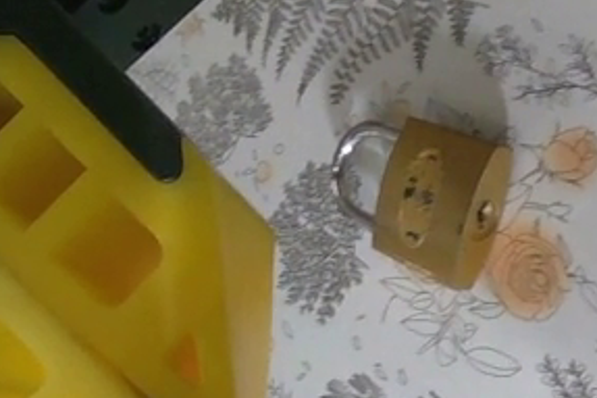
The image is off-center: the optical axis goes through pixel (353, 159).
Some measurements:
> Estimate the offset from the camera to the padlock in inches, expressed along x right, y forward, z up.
(1.0, 10.2, -0.5)
